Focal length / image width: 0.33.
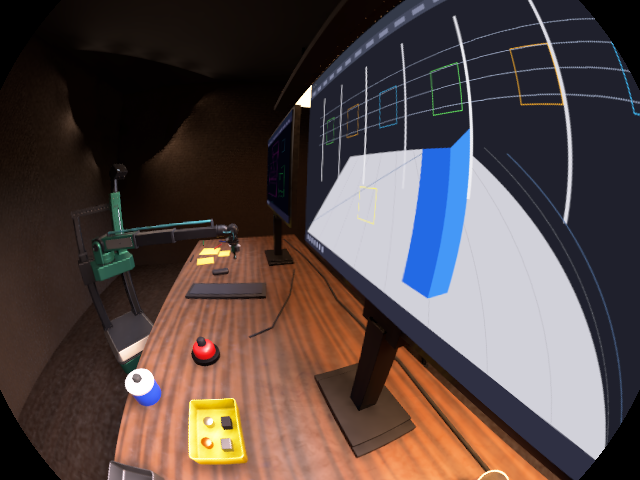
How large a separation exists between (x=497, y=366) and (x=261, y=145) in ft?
11.558

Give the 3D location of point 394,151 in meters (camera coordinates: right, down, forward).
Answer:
(0.117, -0.139, 0.301)

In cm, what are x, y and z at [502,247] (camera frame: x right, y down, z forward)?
(18.1, 0.7, 15.6)

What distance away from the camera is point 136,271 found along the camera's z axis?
8.337 feet

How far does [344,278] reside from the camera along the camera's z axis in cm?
51.8

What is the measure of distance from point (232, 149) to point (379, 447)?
3552 mm

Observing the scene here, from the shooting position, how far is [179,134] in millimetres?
2521

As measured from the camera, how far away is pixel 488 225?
171 millimetres

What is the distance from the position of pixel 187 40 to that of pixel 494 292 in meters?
2.957

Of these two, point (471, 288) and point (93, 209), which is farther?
point (93, 209)

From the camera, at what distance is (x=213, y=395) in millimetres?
456

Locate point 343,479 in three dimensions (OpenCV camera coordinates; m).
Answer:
(0.052, 0.535, 0.253)

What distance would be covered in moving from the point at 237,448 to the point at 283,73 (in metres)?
3.704

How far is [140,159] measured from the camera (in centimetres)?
236.6

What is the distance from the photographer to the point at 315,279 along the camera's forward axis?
126.7cm

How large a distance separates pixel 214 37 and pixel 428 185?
8.862ft

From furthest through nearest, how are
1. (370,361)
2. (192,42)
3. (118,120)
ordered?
1. (118,120)
2. (192,42)
3. (370,361)

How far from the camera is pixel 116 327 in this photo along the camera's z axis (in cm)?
108.3

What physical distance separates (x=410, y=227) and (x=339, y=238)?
242 mm

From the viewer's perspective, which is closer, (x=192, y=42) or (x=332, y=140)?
(x=332, y=140)

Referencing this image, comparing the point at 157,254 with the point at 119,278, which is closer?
the point at 119,278

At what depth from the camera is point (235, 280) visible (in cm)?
118.5

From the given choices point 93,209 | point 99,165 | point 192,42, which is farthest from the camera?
point 99,165
